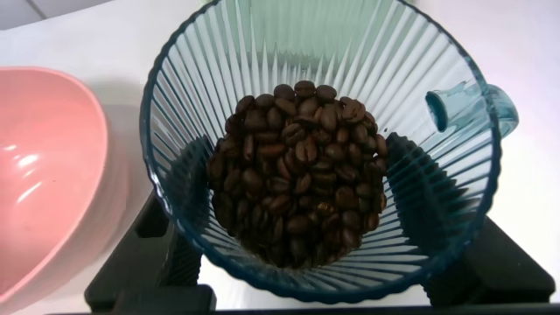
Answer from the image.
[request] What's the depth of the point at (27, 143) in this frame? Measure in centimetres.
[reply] about 20.5 cm
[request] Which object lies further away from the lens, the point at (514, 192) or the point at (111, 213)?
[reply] the point at (514, 192)
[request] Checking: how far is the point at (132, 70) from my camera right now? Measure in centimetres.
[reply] about 27.0 cm
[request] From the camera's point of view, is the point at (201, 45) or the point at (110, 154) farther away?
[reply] the point at (110, 154)
